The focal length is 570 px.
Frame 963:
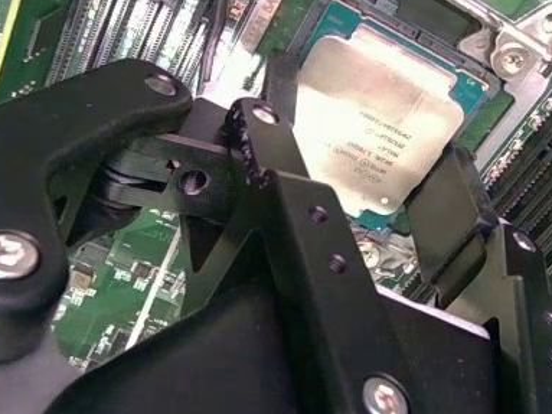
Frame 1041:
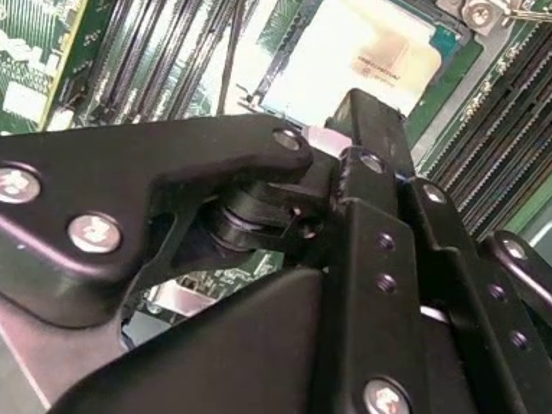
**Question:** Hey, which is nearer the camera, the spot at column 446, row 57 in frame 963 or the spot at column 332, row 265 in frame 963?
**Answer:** spot at column 332, row 265 in frame 963

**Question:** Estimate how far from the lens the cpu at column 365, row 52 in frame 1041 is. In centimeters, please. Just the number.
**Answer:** 17.6

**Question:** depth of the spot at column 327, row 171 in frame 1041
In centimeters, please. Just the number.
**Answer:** 12.1

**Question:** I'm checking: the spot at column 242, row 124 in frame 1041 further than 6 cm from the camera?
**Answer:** Yep

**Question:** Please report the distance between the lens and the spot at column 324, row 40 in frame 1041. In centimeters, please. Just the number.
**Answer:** 17.5

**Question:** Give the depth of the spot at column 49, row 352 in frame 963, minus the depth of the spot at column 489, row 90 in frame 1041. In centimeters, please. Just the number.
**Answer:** -12.0

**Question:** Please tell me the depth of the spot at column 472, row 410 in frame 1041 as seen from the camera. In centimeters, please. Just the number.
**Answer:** 7.7

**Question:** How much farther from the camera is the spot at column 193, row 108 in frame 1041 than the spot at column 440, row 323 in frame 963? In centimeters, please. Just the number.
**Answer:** 11.1

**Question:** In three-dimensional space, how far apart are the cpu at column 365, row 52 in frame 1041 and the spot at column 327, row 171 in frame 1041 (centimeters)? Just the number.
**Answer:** 7.0

